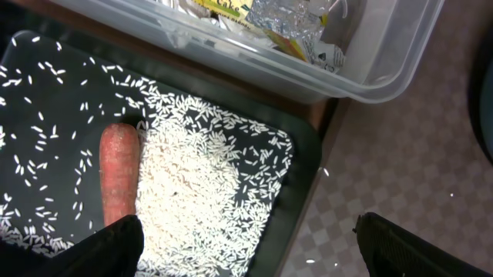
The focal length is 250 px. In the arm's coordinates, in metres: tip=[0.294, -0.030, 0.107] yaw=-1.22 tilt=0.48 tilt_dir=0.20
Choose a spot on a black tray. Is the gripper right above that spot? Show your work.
Black tray: at (19, 19)
Spot straight below the gripper: (236, 182)
Gap right in the image ≈ -0.172 m
Gap up in the image ≈ 0.128 m
Image right, in the arm's axes = (cos(yaw), sin(yaw)) = (cos(-1.22), sin(-1.22)) = (0.344, -0.939)
Image up, in the arm's axes = (-sin(yaw), cos(yaw)) = (0.939, 0.344)
Move = gap right × image right + gap up × image up = -0.172 × (0.344, -0.939) + 0.128 × (0.939, 0.344) = (0.061, 0.206) m
Target = tip + move = (0.294, -0.030) + (0.061, 0.206) = (0.355, 0.176) m
Length of the move = √(0.061² + 0.206²) = 0.215 m
Lined up (within 0.02 m)? 0.215 ≥ 0.02, so no
